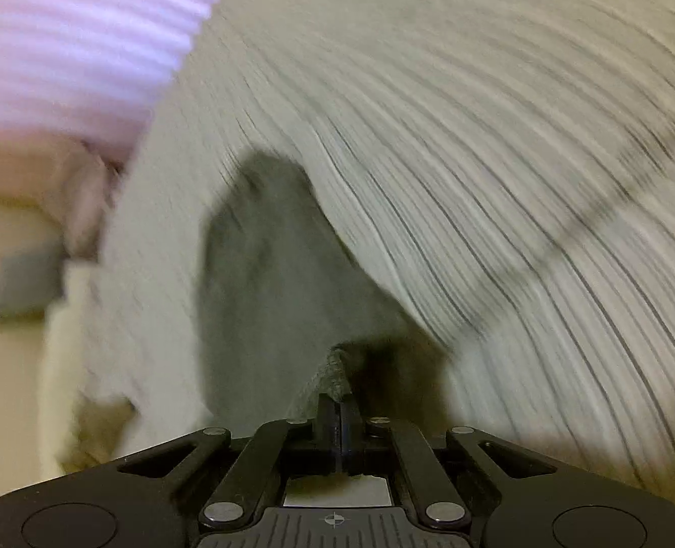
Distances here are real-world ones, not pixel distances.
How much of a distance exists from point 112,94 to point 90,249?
76.8 centimetres

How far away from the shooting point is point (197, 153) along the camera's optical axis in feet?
2.047

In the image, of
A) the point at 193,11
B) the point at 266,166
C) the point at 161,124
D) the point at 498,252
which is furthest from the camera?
the point at 193,11

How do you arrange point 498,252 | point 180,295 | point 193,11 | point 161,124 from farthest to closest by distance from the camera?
point 193,11 → point 161,124 → point 180,295 → point 498,252

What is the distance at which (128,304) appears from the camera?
0.812 meters

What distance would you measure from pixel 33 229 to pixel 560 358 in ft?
7.600

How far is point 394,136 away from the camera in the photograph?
273 mm

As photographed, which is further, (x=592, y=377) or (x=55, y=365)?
(x=55, y=365)

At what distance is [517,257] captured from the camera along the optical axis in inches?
7.24

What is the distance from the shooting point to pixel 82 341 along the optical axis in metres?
1.157

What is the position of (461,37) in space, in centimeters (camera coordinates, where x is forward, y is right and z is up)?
(23.8, 9.4, 18.5)

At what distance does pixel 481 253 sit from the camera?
0.200m

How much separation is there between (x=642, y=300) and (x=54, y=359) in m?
1.539

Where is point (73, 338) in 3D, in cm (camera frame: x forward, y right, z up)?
(115.5, -99.6, -21.8)

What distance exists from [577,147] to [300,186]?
9.32 inches

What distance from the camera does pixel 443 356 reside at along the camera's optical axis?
0.668 ft

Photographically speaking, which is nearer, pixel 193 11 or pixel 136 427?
pixel 136 427

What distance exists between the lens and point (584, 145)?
0.160 meters

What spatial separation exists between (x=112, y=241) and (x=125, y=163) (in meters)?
0.828

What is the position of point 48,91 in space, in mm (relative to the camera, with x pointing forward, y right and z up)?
(1251, -1357, 922)

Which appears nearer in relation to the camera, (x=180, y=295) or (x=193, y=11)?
(x=180, y=295)

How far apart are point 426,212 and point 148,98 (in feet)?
6.110

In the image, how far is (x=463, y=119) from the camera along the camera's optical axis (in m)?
0.226
